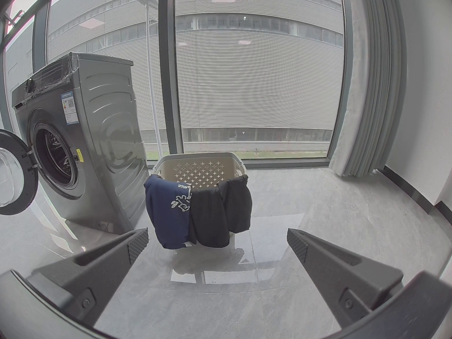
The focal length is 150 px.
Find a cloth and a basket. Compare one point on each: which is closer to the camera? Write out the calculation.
Cloth: at (220, 209), depth ≈ 53.2 cm
Basket: at (200, 171), depth ≈ 77.8 cm
Comparison: 53.2 < 77.8
Closer: cloth
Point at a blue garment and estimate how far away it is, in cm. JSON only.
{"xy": [168, 199], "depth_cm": 49.1}
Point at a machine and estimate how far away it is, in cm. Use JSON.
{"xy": [89, 186], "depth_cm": 50.6}
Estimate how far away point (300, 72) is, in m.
1.004
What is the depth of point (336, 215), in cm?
72.3
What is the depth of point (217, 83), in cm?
106.7
